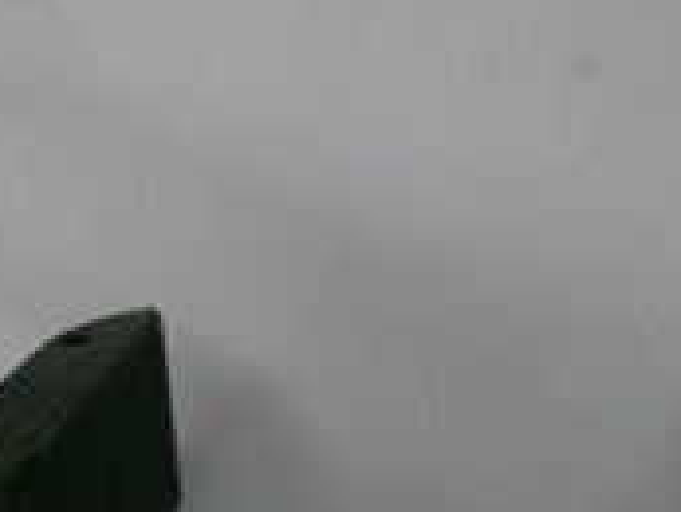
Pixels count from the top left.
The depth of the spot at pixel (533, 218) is 0.123 metres.
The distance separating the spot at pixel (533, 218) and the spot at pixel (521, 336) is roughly 0.019 metres.
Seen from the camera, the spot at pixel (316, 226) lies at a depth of 0.124 metres.
